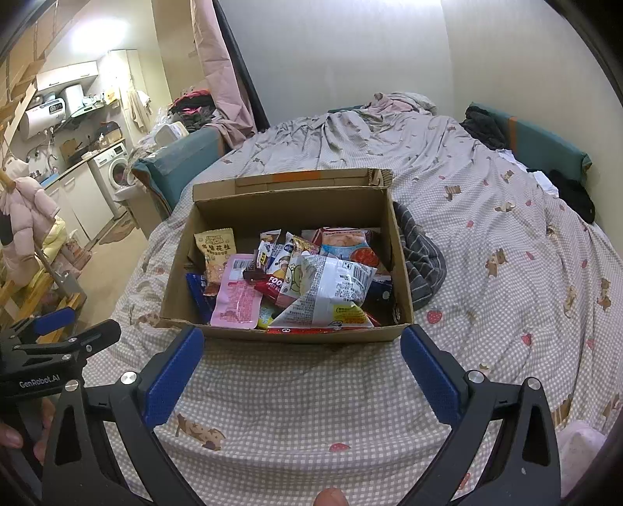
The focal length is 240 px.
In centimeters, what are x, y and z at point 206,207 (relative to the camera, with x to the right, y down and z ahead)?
(-14.3, -7.8, 33.7)

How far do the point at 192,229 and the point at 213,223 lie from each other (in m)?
0.049

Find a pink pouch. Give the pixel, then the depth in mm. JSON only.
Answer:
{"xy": [235, 298], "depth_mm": 276}

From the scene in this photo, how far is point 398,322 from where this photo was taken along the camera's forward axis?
0.252 m

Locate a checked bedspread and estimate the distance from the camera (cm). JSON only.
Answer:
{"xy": [486, 249], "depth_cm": 32.9}

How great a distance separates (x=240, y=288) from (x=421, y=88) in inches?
70.07

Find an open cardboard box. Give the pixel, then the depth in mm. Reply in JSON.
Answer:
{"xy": [288, 204], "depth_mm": 332}

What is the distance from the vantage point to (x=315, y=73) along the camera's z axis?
1.236 metres

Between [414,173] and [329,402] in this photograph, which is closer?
[329,402]

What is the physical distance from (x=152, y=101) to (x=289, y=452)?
12.333 feet

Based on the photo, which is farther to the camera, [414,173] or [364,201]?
[414,173]

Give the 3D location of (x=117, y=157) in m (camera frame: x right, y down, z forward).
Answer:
(-2.206, -1.206, 2.041)

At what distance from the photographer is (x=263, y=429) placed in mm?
212

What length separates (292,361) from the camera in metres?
0.270

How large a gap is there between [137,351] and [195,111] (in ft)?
3.300

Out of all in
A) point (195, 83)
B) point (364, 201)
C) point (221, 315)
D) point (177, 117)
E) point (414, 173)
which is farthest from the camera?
point (195, 83)

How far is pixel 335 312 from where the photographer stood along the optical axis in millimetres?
211

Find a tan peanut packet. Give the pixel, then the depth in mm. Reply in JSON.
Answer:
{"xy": [217, 253], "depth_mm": 322}

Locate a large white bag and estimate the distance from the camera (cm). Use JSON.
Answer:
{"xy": [331, 289], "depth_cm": 21.3}

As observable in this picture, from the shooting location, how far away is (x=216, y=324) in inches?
10.16

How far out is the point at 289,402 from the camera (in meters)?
0.234

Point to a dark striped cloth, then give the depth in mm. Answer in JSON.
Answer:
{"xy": [422, 260], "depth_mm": 317}

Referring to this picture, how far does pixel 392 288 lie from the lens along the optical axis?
281 millimetres
